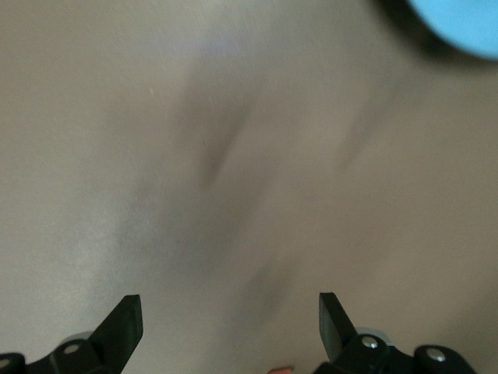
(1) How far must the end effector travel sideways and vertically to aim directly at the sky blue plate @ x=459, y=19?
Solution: Move the gripper 140 millimetres right and 160 millimetres up.
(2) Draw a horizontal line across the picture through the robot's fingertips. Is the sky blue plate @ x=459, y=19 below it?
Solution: No.
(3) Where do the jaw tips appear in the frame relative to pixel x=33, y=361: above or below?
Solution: The jaw tips appear above pixel x=33, y=361 in the frame.
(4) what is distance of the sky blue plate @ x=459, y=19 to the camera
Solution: Around 185 millimetres.
